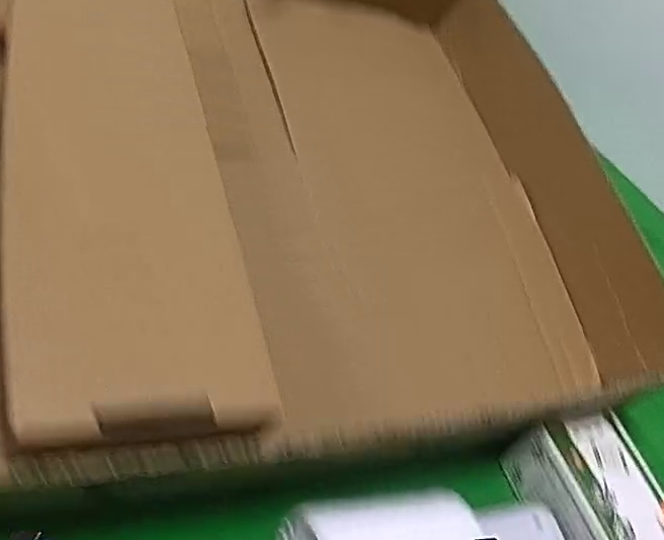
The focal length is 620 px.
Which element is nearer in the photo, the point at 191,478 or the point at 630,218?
the point at 191,478

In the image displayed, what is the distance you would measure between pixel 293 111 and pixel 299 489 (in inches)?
8.56

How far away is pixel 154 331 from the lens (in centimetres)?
16.9

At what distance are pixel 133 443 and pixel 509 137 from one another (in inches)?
14.35

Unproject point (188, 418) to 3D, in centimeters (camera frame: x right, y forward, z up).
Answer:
(-3.9, 16.2, -4.0)

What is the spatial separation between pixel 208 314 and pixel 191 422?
0.034 meters

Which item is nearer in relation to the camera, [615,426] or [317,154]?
[615,426]

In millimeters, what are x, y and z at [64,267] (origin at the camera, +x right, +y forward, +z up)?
(-76, 167, 2)

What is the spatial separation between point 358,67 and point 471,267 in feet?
0.530

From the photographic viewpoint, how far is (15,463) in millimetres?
147

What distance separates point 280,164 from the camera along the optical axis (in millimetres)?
324

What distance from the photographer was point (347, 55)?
0.413m

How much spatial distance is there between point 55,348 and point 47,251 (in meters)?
0.032

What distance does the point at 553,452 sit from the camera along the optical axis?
0.255 m

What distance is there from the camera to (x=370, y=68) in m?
0.417

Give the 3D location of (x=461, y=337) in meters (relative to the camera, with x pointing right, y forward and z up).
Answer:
(0.067, 0.313, -0.033)

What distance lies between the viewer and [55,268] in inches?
6.50

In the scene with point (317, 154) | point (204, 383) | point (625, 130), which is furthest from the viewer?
point (625, 130)

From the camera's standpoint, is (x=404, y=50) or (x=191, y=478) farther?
(x=404, y=50)

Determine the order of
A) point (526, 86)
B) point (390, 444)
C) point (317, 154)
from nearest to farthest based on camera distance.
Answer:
point (390, 444) → point (317, 154) → point (526, 86)

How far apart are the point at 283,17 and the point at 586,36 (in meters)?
0.632

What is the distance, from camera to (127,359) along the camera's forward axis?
160mm

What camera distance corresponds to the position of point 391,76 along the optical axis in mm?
421
